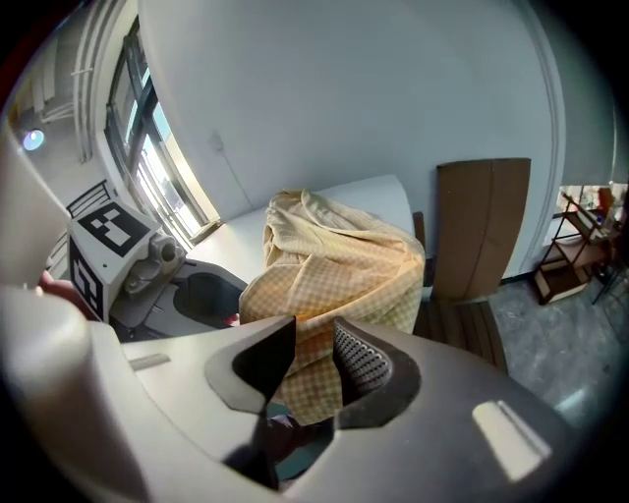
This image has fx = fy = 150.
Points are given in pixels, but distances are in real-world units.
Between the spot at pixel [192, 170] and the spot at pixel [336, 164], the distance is 1.084 meters.
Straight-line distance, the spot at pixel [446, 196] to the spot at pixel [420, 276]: 0.701 meters.
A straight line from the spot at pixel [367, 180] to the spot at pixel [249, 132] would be 0.671 meters long.
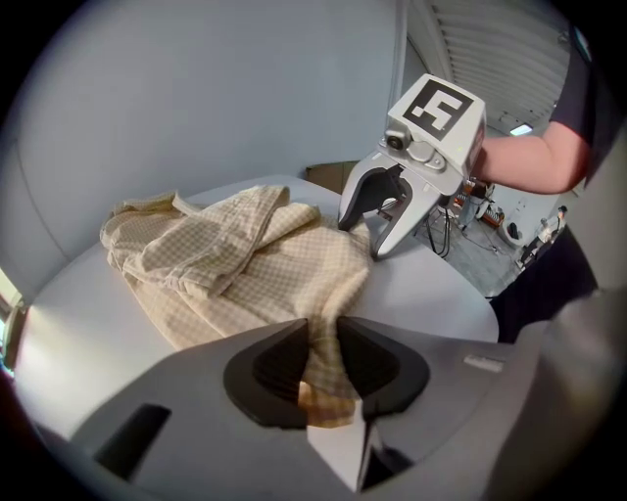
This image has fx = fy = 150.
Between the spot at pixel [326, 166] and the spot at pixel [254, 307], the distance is 0.825 meters.
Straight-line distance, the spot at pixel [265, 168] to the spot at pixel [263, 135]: 0.135 meters.
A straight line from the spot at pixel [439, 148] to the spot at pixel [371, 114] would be 1.118 meters long.
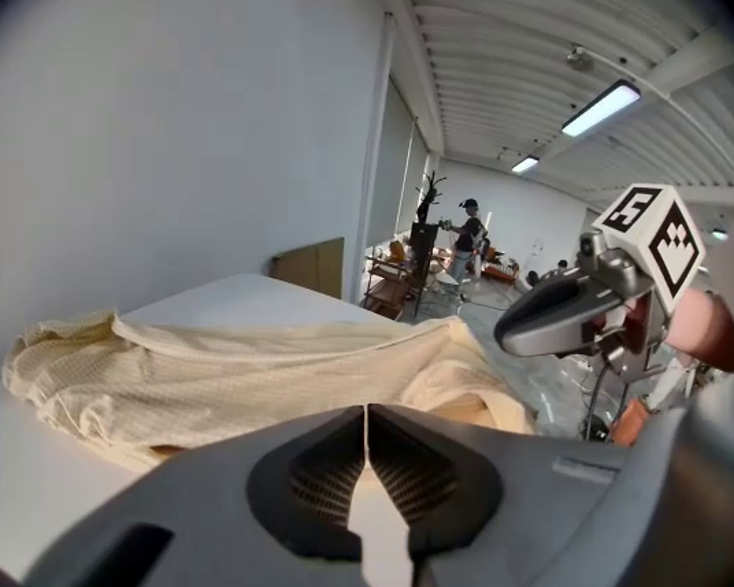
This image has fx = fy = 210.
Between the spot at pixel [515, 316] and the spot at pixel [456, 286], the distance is 2.845 meters.
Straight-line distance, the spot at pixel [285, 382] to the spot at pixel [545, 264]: 5.200 meters.
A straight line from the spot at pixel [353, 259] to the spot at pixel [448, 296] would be 2.114 meters long.
